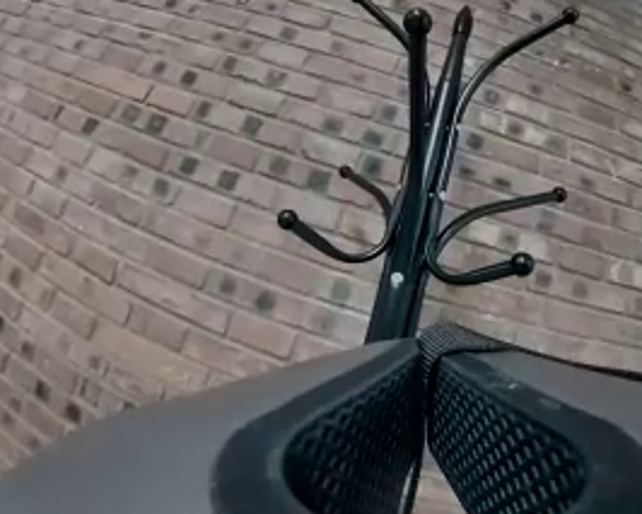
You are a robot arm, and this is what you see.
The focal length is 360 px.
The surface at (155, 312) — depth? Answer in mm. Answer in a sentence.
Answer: That's 673 mm.
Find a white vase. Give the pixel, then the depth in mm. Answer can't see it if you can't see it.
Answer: can't see it
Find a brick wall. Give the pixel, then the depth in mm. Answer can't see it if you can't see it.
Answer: (129, 155), 714 mm
